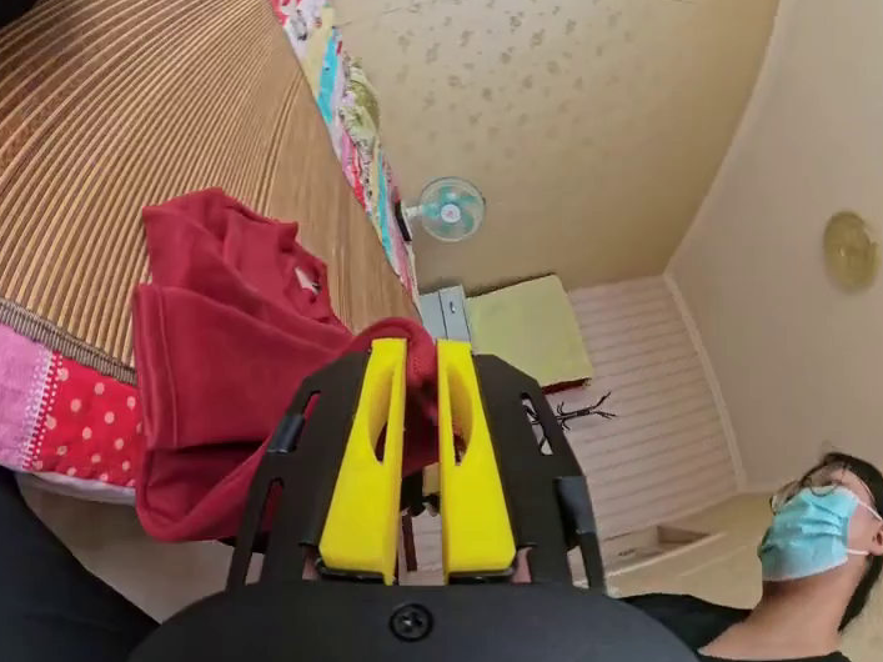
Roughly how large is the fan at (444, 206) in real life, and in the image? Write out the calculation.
True span ≈ 41.3 cm
Edges: (425, 187), (472, 234)
Span in the image = √((472 − 425)² + (234 − 187)²) = 66 px
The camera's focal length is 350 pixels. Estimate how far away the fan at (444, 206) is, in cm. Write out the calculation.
Depth = focal length × true span ÷ span in the image = 350 × 41.3 ÷ 66 = 219.0 cm
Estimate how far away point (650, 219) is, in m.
2.73
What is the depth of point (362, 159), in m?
1.45
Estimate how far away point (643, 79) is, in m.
1.57
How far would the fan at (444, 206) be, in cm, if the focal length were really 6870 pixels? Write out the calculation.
Depth = focal length × true span ÷ span in the image = 6870 × 41.3 ÷ 66 = 4299.0 cm
